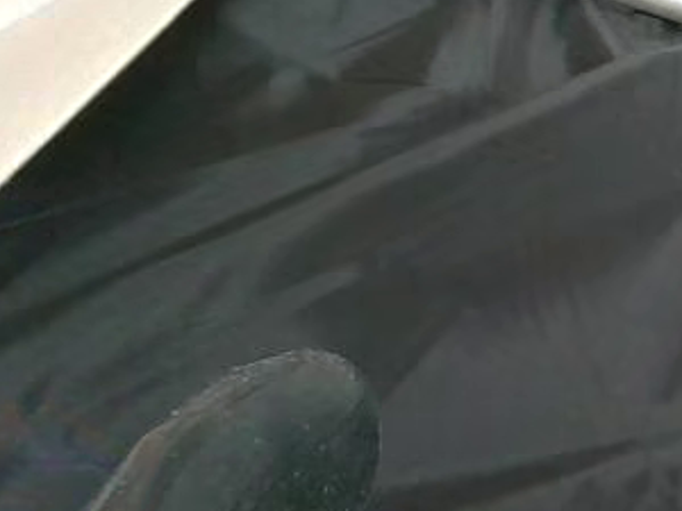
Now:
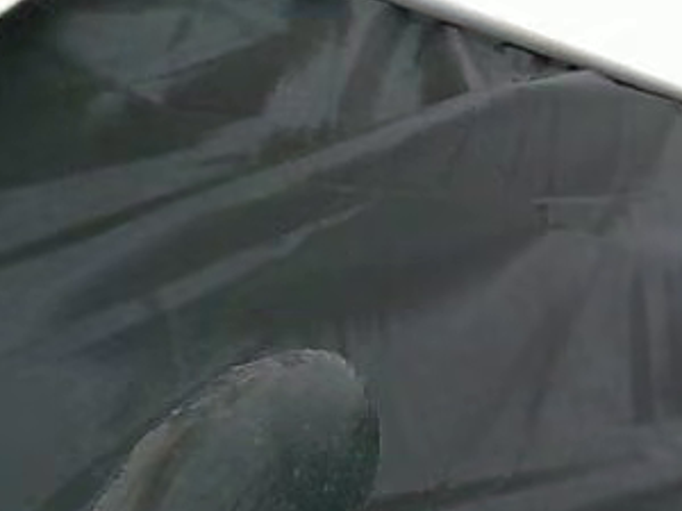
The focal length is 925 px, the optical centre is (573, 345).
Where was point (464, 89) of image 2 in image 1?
[608, 56]
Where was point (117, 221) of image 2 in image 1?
[315, 188]
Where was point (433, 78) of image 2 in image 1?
[576, 46]
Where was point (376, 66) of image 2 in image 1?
[520, 37]
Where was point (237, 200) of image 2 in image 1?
[416, 168]
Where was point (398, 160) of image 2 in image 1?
[555, 127]
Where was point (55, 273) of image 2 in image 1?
[271, 237]
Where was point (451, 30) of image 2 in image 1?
out of view
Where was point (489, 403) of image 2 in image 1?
[670, 358]
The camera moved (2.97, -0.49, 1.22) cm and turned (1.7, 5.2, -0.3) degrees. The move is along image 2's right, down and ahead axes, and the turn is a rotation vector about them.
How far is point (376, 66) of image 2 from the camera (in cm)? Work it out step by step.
Same point in image 1: (520, 37)
Lens distortion: small
Without the rotation = (520, 37) rotated by (-1.7, -5.2, 0.3) degrees = (438, 64)
Shift in x = 438 − 376 = 62 px
Pixels from centre = 438 − 573 = -135 px
Depth = (focal length × move right − pixels from centre × move ahead) ÷ shift = (925 × 2.97 − (-135) × 1.22) ÷ 62 = (2747.25 − (-164.7)) ÷ 62 = 2911.95 ÷ 62 = 47.0 cm
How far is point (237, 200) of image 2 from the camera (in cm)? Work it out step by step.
Same point in image 1: (416, 168)
Lens distortion: small
Without the rotation = (416, 168) rotated by (-1.7, -5.2, 0.3) degrees = (330, 192)
Shift in x = 330 − 237 = 93 px
Pixels from centre = 330 − 573 = -243 px
Depth = (focal length × move right − pixels from centre × move ahead) ÷ shift = (925 × 2.97 − (-243) × 1.22) ÷ 93 = (2747.25 − (-296.46)) ÷ 93 = 3043.71 ÷ 93 = 32.7 cm
